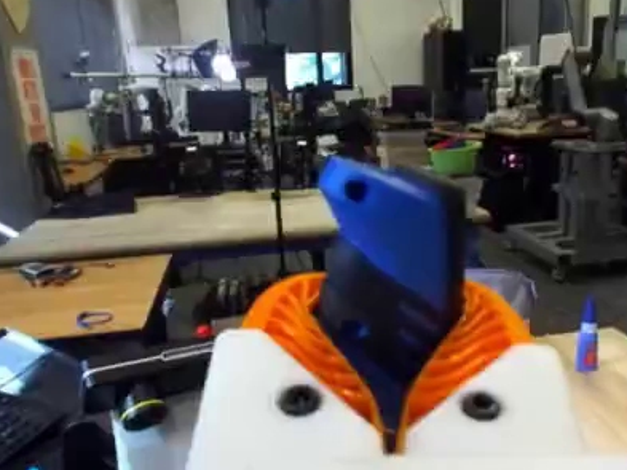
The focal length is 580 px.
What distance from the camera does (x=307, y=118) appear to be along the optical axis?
4.961 metres

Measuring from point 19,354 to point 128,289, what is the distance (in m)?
0.671

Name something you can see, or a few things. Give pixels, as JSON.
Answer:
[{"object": "screwdriver", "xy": [394, 266]}]

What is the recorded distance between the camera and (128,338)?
136.0cm

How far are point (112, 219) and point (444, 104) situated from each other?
3.198 meters

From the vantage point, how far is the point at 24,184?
273.3cm

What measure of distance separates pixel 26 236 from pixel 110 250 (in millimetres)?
431

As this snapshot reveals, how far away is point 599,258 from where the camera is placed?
3.201m

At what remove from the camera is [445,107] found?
481.9 cm

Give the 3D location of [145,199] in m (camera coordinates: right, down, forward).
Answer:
(-0.769, -0.162, 2.818)

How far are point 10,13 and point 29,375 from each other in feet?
7.905

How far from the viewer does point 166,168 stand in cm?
369.9

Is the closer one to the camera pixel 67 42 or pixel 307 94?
pixel 67 42

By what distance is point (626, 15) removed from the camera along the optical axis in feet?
16.062

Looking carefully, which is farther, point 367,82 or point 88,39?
point 367,82

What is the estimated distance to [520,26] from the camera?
552.6 cm

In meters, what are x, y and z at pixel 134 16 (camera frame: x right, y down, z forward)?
(-1.631, -2.020, 5.633)

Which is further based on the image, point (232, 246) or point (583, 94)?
point (583, 94)
